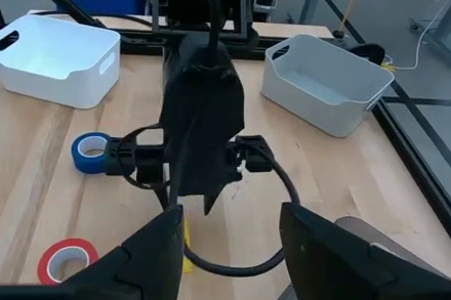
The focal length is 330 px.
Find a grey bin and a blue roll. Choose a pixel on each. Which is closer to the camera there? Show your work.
Grey bin: pixel (324, 82), depth: about 65.0 cm
Blue roll: pixel (89, 143), depth: about 47.7 cm
Comparison: 47.7 < 65.0
Closer: blue roll
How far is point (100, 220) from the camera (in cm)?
41.5
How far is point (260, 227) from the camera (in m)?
0.426
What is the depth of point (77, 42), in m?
0.603
